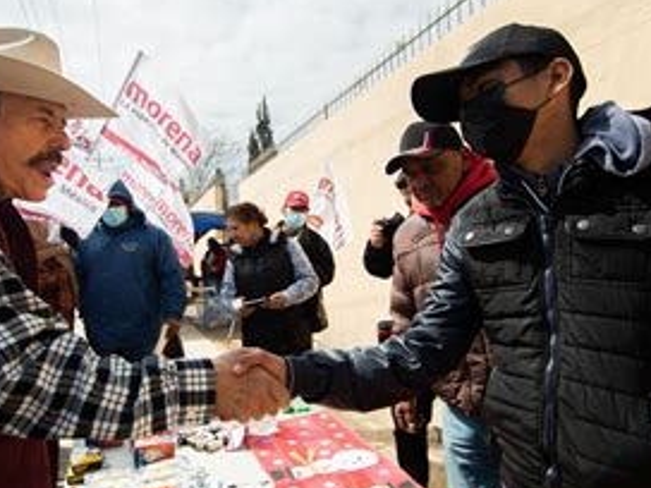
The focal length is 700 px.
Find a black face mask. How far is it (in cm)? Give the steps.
Position in the image: (496, 123)
Edges: (491, 159), (506, 84)
Span in pixels = sqrt((506 - 491)**2 + (159 - 84)**2) = 76 px
True span ~ 11.1 cm
Depth = focal length * true span / span in pixels = 700 * 11.1 / 76 = 102.2 cm
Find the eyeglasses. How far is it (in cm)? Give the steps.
Position in the image: (503, 84)
Edges: (472, 96), (549, 65)
Span in pixels = sqrt((549 - 472)**2 + (96 - 65)**2) = 83 px
True span ~ 12.1 cm
Depth = focal length * true span / span in pixels = 700 * 12.1 / 83 = 102.0 cm
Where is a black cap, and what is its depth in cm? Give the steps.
Position in the image: (489, 53)
Edges: (412, 99), (566, 39)
Span in pixels = sqrt((566 - 412)**2 + (99 - 39)**2) = 165 px
True span ~ 23.8 cm
Depth = focal length * true span / span in pixels = 700 * 23.8 / 165 = 101.0 cm
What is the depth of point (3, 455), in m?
0.799
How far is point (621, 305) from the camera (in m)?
0.865
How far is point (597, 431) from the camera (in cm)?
86.6
